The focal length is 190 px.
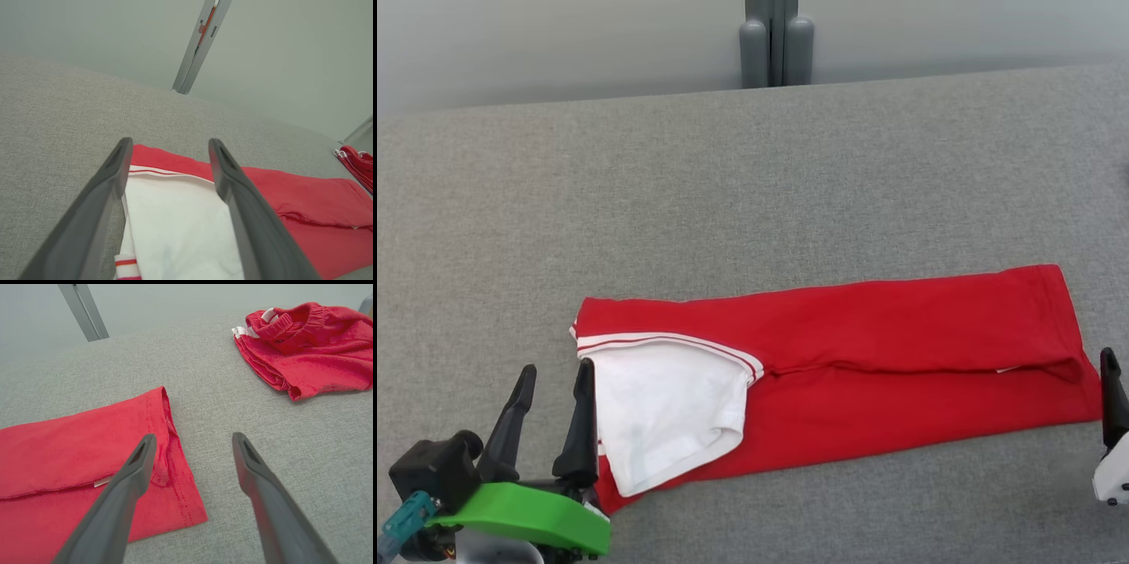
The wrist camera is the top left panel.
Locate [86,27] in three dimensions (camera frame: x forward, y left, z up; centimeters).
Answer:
(56.0, 32.0, 36.4)

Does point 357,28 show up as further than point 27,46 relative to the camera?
Yes

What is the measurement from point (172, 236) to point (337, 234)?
25.2 centimetres

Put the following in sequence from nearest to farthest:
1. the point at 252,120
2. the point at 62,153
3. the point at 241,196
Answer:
the point at 241,196, the point at 62,153, the point at 252,120

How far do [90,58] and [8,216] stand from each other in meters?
0.63

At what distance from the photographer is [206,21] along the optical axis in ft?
2.02

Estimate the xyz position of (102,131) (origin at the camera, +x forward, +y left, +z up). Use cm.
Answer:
(25.0, 11.7, 1.2)

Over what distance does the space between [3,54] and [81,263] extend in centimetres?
45.6

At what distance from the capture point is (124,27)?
582 millimetres

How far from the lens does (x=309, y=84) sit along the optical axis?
849 millimetres

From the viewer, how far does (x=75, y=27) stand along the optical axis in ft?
1.82

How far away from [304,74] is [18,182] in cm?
96.3

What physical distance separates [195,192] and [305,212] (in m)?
0.17

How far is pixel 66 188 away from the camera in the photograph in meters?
0.18

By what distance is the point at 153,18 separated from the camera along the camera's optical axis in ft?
1.91

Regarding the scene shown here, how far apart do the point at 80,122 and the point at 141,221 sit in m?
0.16

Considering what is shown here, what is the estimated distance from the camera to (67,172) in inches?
7.50

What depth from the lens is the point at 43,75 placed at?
0.968 ft

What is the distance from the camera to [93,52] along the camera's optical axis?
0.61 m

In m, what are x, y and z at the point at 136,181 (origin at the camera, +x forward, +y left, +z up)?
(0.201, 0.054, -0.045)

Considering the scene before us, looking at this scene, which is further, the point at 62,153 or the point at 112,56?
the point at 112,56

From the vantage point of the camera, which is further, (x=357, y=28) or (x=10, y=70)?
(x=357, y=28)

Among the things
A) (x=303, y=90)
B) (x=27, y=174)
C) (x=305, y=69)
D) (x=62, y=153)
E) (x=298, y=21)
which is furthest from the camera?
(x=303, y=90)
